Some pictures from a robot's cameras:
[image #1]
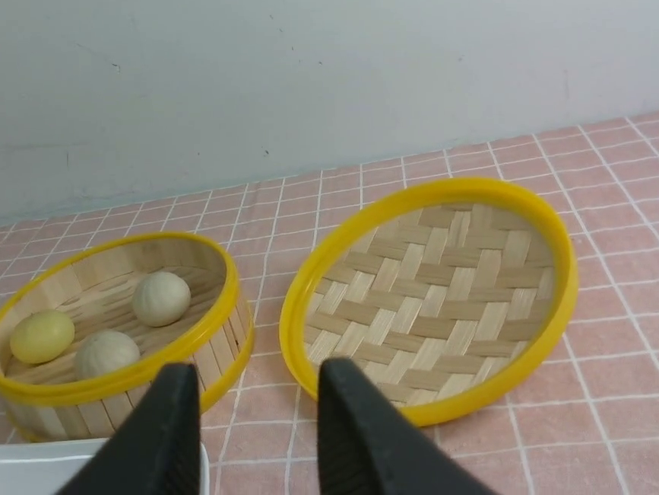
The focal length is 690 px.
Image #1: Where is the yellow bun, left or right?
left

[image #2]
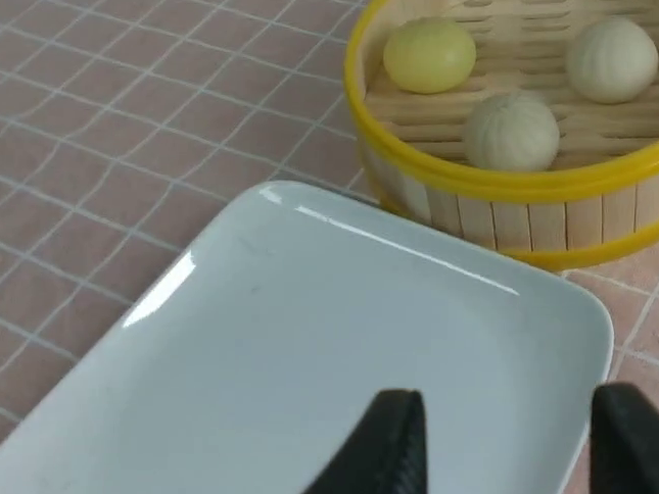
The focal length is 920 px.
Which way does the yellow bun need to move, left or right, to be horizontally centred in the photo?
left

